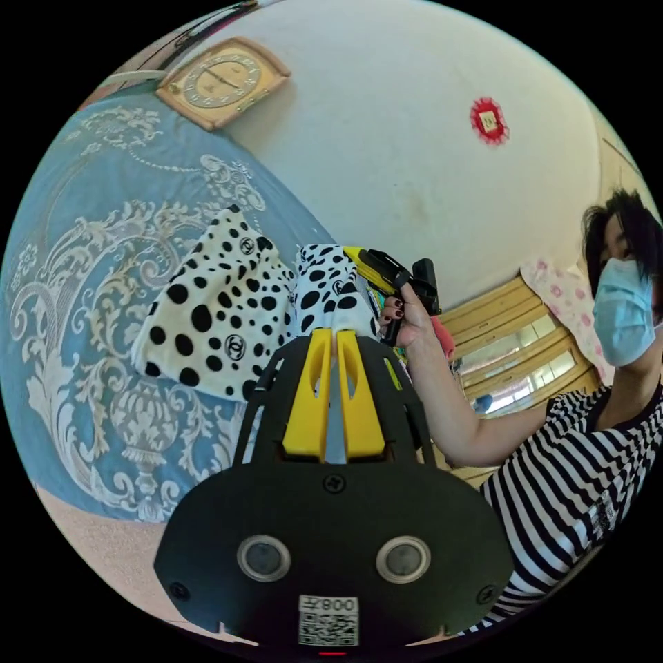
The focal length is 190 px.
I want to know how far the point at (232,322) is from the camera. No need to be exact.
around 0.31 m

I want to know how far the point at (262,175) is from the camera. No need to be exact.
around 0.64 m

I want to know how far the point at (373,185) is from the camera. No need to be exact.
around 0.89 m

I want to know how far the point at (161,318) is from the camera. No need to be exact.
around 0.19 m

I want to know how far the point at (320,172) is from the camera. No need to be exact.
around 0.79 m

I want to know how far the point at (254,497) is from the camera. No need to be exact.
around 0.04 m

